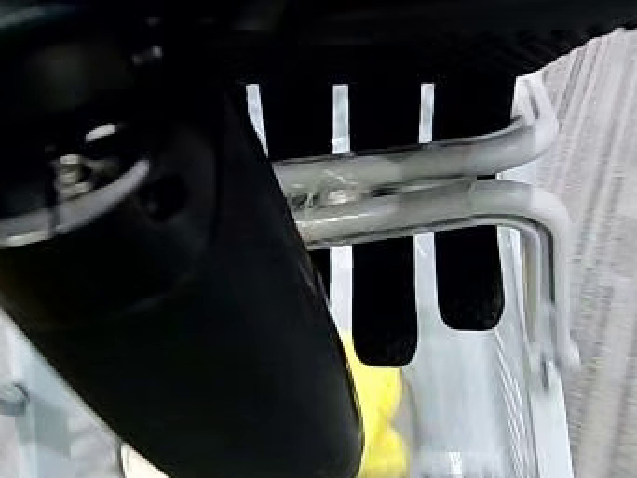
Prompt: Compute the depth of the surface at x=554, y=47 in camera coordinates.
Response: Around 67 mm.

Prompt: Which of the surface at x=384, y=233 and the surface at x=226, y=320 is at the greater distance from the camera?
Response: The surface at x=384, y=233.

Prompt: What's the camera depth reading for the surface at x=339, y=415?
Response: Around 84 mm.

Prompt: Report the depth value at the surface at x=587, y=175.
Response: Around 733 mm.

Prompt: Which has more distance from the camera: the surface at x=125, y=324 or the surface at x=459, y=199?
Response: The surface at x=459, y=199.

